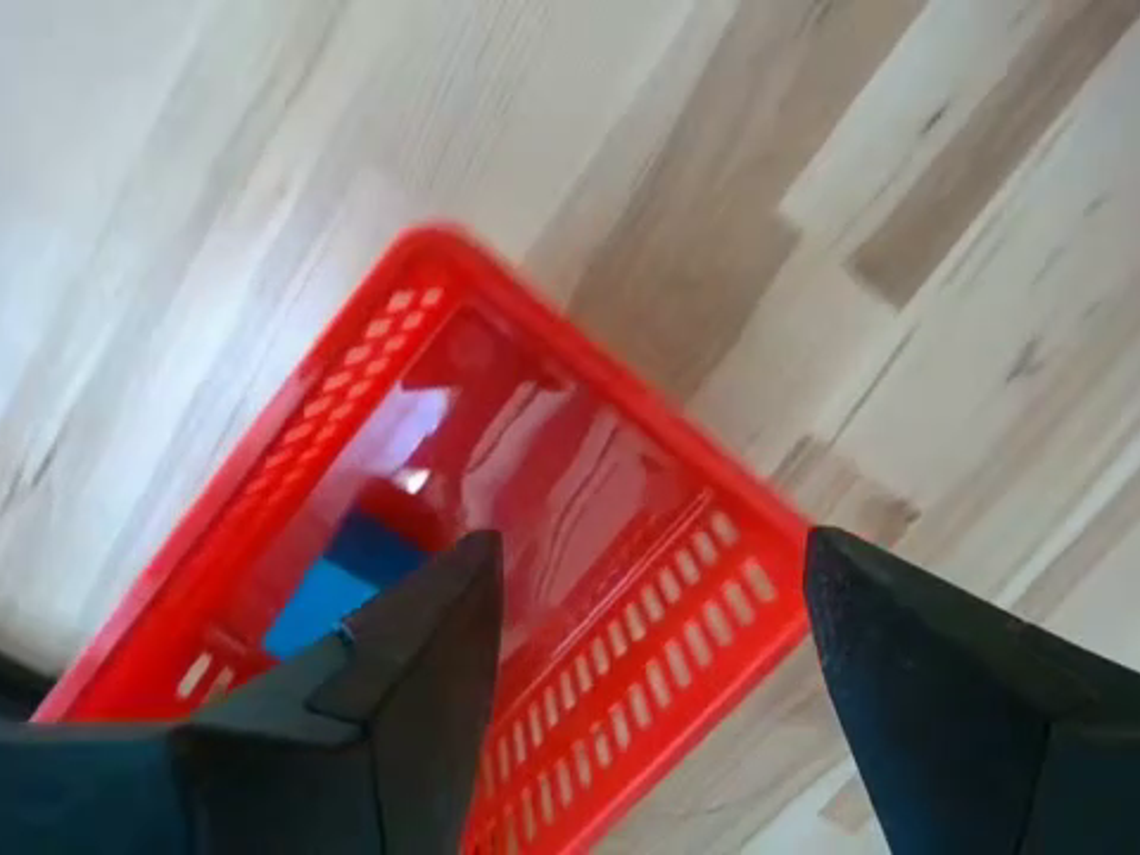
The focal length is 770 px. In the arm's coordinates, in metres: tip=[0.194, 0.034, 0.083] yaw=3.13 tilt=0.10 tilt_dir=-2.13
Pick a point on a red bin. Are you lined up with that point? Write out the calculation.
Red bin: at (545, 509)
Where the gripper would land: (616, 413)
Offset right in the picture: about -0.019 m
Offset up in the picture: about -0.026 m
Picture right, in the arm's axes = (cos(yaw), sin(yaw)) = (cos(3.13), sin(3.13)) = (-1.000, 0.012)
Picture up, in the arm's axes = (-sin(yaw), cos(yaw)) = (-0.012, -1.000)
Move = offset right * picture right + offset up * picture up = -0.019 * (-1.000, 0.012) + (-0.026) * (-0.012, -1.000) = (0.019, 0.026) m
Target = tip + move = (0.194, 0.034) + (0.019, 0.026) = (0.213, 0.060) m
Length of the move = sqrt(0.019^2 + 0.026^2) = 0.032 m
Lined up (within 0.02 m)? 0.032 >= 0.02, so no
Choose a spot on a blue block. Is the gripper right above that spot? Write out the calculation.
Blue block: at (333, 597)
Where the gripper would land: (616, 413)
Offset right in the picture: about -0.069 m
Offset up in the picture: about -0.037 m
Picture right, in the arm's axes = (cos(yaw), sin(yaw)) = (cos(3.13), sin(3.13)) = (-1.000, 0.012)
Picture up, in the arm's axes = (-sin(yaw), cos(yaw)) = (-0.012, -1.000)
Move = offset right * picture right + offset up * picture up = -0.069 * (-1.000, 0.012) + (-0.037) * (-0.012, -1.000) = (0.069, 0.036) m
Target = tip + move = (0.194, 0.034) + (0.069, 0.036) = (0.263, 0.070) m
Length of the move = sqrt(0.069^2 + 0.036^2) = 0.078 m
Lined up (within 0.02 m)? 0.078 >= 0.02, so no
